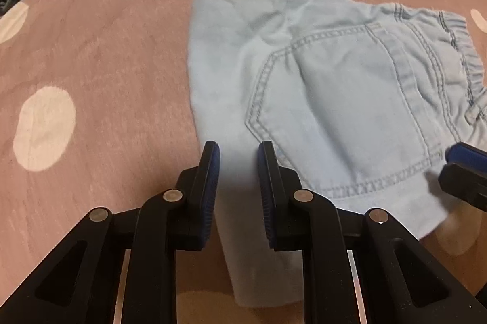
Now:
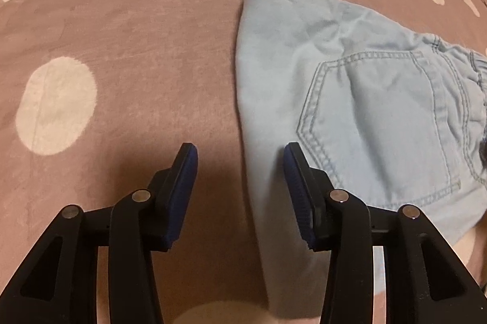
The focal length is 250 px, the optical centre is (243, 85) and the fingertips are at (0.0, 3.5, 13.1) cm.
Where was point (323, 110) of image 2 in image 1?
[269, 99]
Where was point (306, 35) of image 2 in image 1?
[250, 31]
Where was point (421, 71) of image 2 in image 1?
[377, 41]
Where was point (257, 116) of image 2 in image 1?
[209, 114]
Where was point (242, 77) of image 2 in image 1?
[193, 81]
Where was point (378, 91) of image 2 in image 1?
[326, 71]
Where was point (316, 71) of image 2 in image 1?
[263, 63]
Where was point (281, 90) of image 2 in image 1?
[230, 88]
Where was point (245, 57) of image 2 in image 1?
[194, 63]
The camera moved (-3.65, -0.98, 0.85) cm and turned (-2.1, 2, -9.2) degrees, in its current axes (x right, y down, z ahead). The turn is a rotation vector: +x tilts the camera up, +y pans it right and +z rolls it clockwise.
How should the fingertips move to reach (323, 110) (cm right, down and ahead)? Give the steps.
In image 1: (269, 99)
Lens distortion: small
Without the rotation = (269, 99) rotated by (2.1, -2, 9.2) degrees = (258, 93)
Disparity in x = 258 - 323 = -65 px
Pixels from centre = 258 - 243 = 15 px
Depth = (focal length * move right - pixels from centre * move ahead) / disparity = (250 * (-3.65) - 15 * 0.85) / (-65) = (-912.5 - 12.75) / (-65) = -925.25 / (-65) = 14.2 cm
Right of the camera: about 4.8 cm
Down from the camera: about 1.5 cm
From the fingertips = (right, down, depth) - fingertips = (4.8, 1.5, 14.2) - (0.0, 3.5, 13.1) = (4.8, -2.0, 1.1) cm
Between the fingers? no
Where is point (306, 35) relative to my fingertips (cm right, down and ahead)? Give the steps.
In image 1: (250, 31)
Lens distortion: small
Without the rotation = (250, 31) rotated by (2.1, -2, 9.2) degrees = (251, 23)
Disparity in x = 251 - 306 = -55 px
Pixels from centre = 251 - 243 = 8 px
Depth = (focal length * move right - pixels from centre * move ahead) / disparity = (250 * (-3.65) - 8 * 0.85) / (-55) = (-912.5 - 6.8) / (-55) = -919.3 / (-55) = 16.7 cm
Right of the camera: about 4.4 cm
Down from the camera: about -3.5 cm
From the fingertips = (right, down, depth) - fingertips = (4.4, -3.5, 16.7) - (0.0, 3.5, 13.1) = (4.4, -7.0, 3.6) cm
Between the fingers? no
